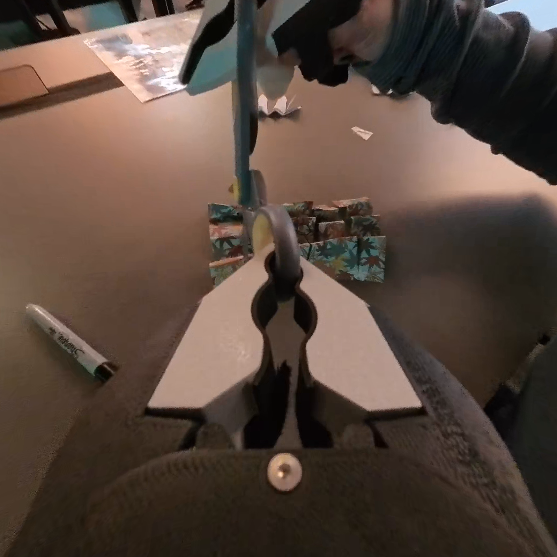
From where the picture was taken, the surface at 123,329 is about 23 cm away.
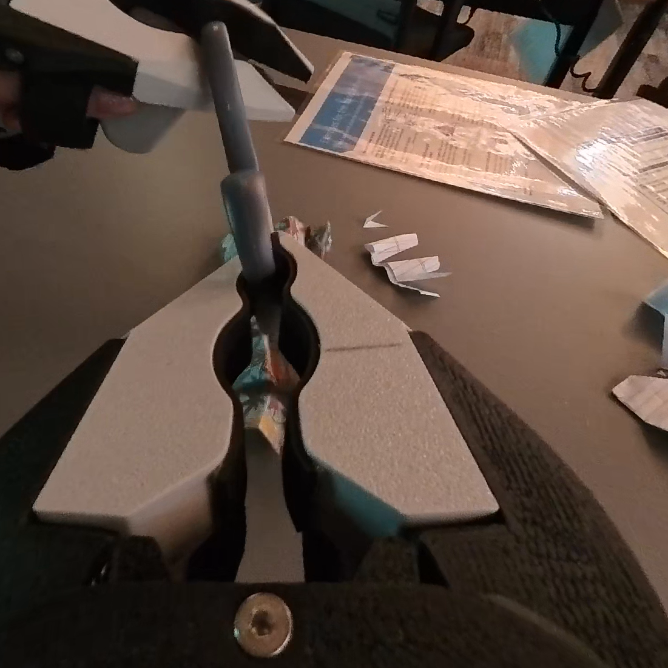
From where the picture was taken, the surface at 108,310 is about 31 cm away.
